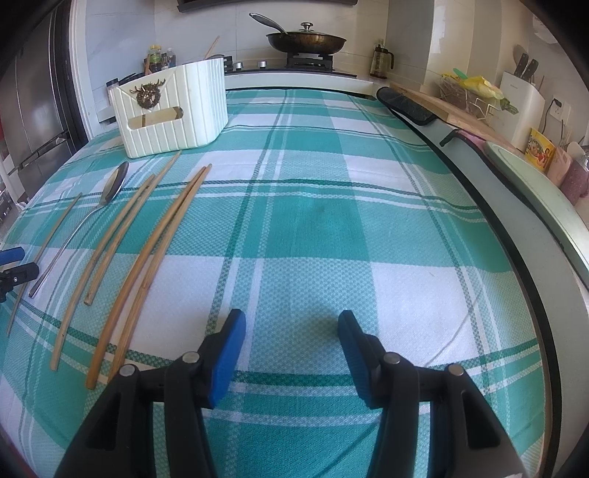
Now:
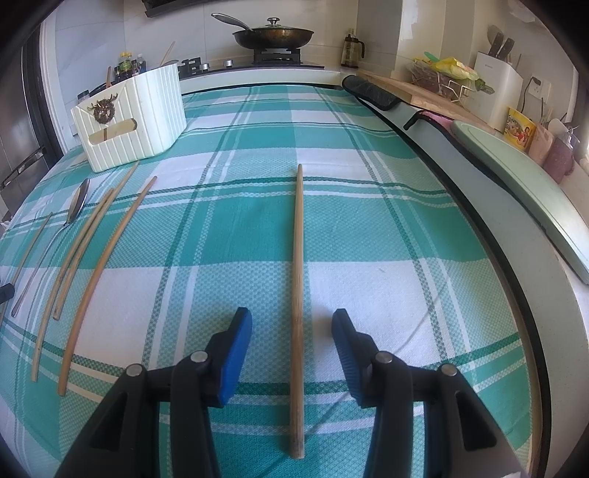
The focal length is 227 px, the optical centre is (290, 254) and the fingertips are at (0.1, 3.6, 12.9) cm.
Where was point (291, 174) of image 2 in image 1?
[344, 179]
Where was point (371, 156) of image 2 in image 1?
[412, 169]
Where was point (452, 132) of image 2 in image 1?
[485, 152]
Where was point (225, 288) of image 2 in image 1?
[295, 281]
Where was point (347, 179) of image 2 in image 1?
[394, 189]
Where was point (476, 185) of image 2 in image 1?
[504, 202]
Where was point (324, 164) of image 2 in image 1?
[371, 173]
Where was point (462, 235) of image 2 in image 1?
[492, 248]
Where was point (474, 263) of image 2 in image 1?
[501, 274]
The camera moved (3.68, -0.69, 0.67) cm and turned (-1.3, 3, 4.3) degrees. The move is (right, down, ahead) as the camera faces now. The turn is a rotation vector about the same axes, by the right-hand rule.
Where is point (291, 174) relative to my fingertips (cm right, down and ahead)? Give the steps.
Same point in image 1: (344, 179)
Lens distortion: too large to triangulate
Estimated depth ~ 21.3 cm
Right of the camera ~ 0.0 cm
Down from the camera ~ -7.8 cm
Offset = (right, down, depth) - fingertips = (0.0, -7.8, 21.3) - (0.1, 3.6, 12.9) = (-0.1, -11.4, 8.4) cm
If I closed now, would that point be between the fingertips? no
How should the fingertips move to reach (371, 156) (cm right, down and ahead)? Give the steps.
Same point in image 1: (412, 169)
Lens distortion: too large to triangulate
Estimated depth ~ 24.7 cm
Right of the camera ~ 10.0 cm
Down from the camera ~ -12.0 cm
Offset = (right, down, depth) - fingertips = (10.0, -12.0, 24.7) - (0.1, 3.6, 12.9) = (9.9, -15.6, 11.8) cm
If I closed now, would that point be between the fingertips? no
